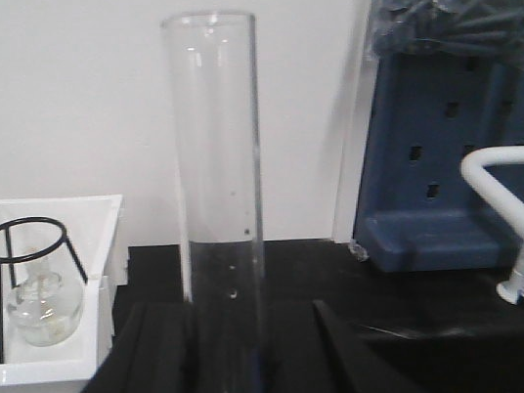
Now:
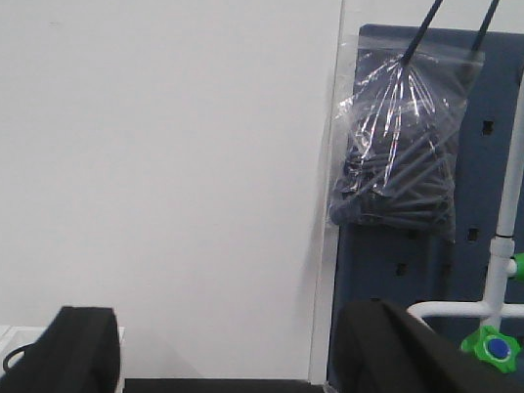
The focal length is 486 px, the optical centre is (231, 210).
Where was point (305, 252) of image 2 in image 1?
[334, 95]
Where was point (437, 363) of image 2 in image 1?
on the gripper
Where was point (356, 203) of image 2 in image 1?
[409, 25]
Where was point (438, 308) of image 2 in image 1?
[504, 154]
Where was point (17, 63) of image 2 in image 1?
out of view
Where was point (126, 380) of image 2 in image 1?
[130, 249]
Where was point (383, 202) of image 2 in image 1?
[445, 21]
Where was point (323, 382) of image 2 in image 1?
[348, 240]
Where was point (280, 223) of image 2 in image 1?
[303, 59]
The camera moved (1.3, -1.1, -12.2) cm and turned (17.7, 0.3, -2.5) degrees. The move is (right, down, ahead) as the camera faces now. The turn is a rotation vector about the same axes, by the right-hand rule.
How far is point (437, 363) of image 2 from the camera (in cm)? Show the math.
In image 1: it moves with the camera, so can't triangulate
Estimated depth ≈ 8.5 cm
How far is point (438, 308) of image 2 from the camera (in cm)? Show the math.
In image 1: (504, 154)
Lens distortion: small
With the camera's turn undone = (504, 154) rotated by (-17.7, -0.3, 2.5) degrees = (504, 318)
Disparity in x = 504 − 438 = 66 px
Pixels from centre = 504 − 231 = 273 px
Depth = (focal length × move right − pixels from centre × move ahead) / disparity = (486 × 1.3 − 273 × (-12.2)) / 66 = (631.8 − (-3330.6)) / 66 = 3962.4 / 66 = 60.0 cm
